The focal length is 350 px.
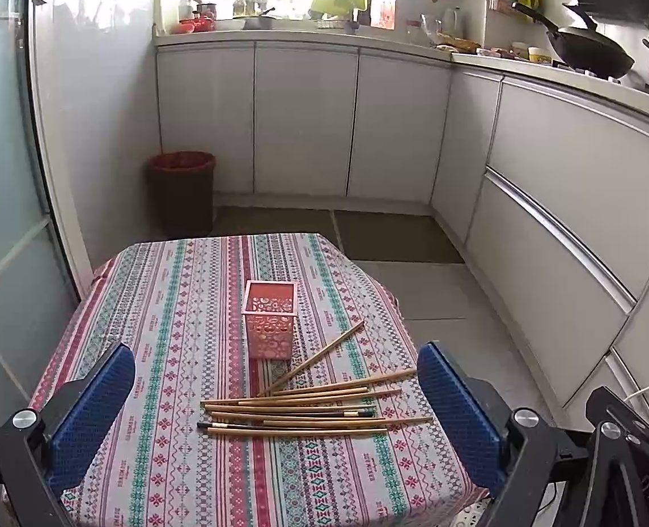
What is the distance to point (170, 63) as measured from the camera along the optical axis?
1113mm

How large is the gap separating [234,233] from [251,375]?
0.931m

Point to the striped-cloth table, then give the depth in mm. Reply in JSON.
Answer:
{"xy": [176, 456], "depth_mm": 365}

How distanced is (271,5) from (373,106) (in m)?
0.911

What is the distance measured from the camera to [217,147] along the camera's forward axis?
134.4 cm

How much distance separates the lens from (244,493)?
0.343 metres

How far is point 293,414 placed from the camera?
45.0 centimetres

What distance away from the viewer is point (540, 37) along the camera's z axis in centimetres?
118.6

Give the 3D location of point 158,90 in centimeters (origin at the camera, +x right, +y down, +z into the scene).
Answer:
(-65.3, -70.0, 116.8)

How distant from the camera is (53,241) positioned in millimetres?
499

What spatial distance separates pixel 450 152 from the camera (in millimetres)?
1347

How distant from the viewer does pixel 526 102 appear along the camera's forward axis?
81.6cm

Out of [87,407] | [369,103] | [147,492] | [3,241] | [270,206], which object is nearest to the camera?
[87,407]

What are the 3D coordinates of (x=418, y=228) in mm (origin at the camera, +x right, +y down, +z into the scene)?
(427, -155, 1533)

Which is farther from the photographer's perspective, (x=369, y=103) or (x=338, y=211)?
(x=338, y=211)

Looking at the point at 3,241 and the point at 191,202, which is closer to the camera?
the point at 3,241

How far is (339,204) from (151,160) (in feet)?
2.732

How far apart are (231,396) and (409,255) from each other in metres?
1.026
